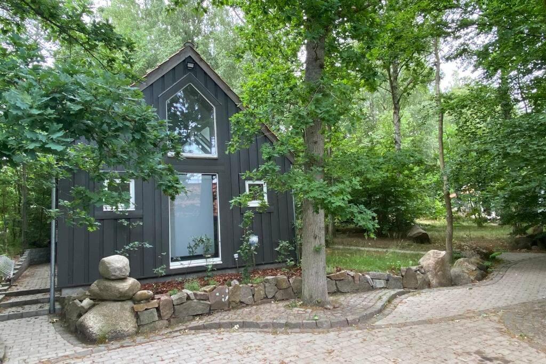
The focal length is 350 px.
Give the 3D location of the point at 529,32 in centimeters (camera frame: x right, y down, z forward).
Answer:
(639, -374, 865)

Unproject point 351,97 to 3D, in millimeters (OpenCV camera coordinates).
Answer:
(1395, -1494, 6145)

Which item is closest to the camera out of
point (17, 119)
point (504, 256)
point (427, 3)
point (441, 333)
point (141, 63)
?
point (17, 119)

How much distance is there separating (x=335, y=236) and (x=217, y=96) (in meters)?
9.25

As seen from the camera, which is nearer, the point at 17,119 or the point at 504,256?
the point at 17,119

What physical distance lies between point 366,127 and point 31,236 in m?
17.0

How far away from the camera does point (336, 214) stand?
593 cm

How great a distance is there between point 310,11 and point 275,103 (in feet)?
5.54

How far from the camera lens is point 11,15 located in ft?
20.2

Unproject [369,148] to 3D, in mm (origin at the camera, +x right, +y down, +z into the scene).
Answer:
(1935, -661, 6930)

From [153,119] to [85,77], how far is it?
0.88 m

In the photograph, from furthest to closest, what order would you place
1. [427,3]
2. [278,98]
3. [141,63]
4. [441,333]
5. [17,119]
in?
[141,63] → [427,3] → [278,98] → [441,333] → [17,119]

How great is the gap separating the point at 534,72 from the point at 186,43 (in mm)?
10996

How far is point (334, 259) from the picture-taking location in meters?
10.7

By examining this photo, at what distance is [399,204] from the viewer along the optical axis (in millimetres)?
14531

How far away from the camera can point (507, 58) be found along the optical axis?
31.5 ft

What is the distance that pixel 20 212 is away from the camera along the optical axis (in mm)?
15688

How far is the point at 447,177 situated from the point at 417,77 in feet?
15.1

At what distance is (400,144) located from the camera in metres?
15.8

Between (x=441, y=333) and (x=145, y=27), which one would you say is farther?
(x=145, y=27)

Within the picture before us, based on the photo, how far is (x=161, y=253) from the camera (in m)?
8.26

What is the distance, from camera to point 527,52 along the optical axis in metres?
9.06

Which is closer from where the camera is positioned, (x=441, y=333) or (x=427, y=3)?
(x=441, y=333)
